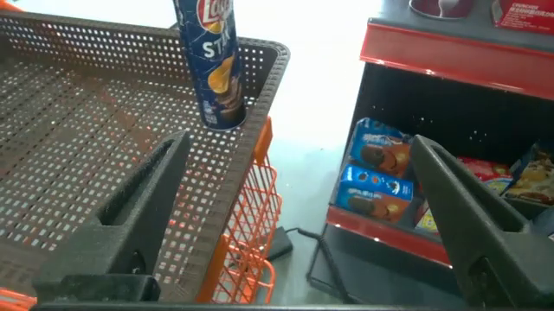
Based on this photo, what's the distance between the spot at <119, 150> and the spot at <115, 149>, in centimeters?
0.8 cm
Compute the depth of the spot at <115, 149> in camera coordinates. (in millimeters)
375 mm
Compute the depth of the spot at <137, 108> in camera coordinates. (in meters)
0.418 m
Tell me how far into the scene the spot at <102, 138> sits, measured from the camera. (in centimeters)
38.4 cm
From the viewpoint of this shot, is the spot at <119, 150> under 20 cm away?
No
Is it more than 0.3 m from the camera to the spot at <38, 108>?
Yes
